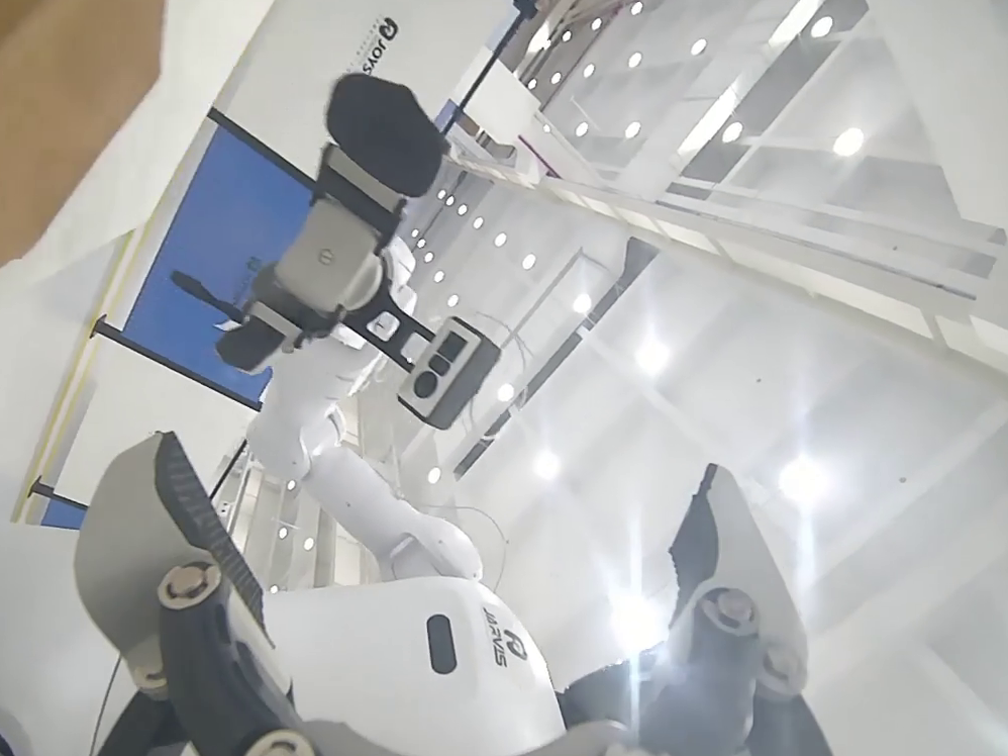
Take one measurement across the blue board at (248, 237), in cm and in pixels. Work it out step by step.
Physical span ≈ 140.1 cm
Endpoints: (188, 368), (282, 167)
Span in pixels = √((282 - 188)² + (368 - 167)²) = 222 px
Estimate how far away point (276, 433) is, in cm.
56.5
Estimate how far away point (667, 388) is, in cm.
546.6
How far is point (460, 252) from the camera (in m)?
8.406
